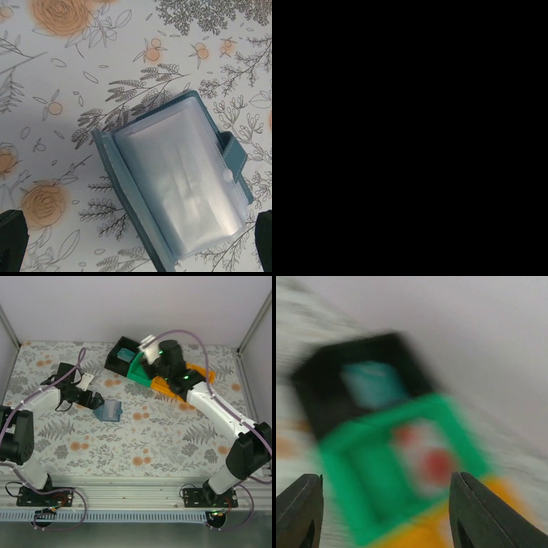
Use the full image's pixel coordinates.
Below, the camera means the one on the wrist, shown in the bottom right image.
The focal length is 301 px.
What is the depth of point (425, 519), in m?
0.297
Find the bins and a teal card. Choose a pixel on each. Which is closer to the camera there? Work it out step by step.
Bins: pixel (385, 491), depth: about 37.9 cm
Teal card: pixel (372, 384), depth: about 44.8 cm
Depths: 37.9 < 44.8
Closer to the camera: bins
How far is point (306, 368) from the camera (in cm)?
41.6
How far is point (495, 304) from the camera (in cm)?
38.5
